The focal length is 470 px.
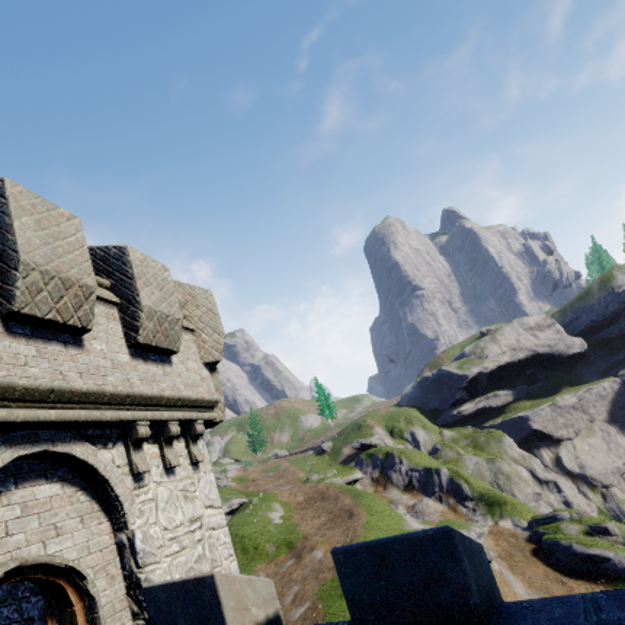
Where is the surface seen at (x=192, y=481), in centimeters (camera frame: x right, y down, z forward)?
(-246, 348, 895)

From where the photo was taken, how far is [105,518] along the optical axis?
6.68 m

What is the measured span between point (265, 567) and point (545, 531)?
23.1 metres

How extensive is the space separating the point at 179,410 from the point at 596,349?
8333 centimetres

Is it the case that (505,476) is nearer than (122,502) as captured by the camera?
No

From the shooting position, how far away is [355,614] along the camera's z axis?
4649 mm

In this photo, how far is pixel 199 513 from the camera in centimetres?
873

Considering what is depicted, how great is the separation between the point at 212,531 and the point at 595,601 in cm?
686

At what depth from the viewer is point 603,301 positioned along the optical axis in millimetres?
75266

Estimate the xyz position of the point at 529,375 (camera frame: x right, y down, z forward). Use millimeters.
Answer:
(33074, 10299, 73824)

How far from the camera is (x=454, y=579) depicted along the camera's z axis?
4.34 m

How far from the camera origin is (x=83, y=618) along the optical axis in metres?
5.69

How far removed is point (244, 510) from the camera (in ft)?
160

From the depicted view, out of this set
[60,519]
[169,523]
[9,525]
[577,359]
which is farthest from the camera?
[577,359]

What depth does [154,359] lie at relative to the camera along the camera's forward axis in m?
8.54

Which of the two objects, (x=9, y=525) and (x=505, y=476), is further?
(x=505, y=476)

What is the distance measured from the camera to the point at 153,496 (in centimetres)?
759

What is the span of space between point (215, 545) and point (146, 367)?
3.96 m

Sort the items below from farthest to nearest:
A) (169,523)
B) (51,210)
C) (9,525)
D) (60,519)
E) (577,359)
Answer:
(577,359), (169,523), (51,210), (60,519), (9,525)

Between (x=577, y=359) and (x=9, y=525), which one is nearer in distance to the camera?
(x=9, y=525)

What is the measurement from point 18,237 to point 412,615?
6259 mm

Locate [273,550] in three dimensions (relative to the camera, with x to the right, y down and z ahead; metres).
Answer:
(-3.54, 21.79, 39.78)

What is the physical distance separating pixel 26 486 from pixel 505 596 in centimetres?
3516
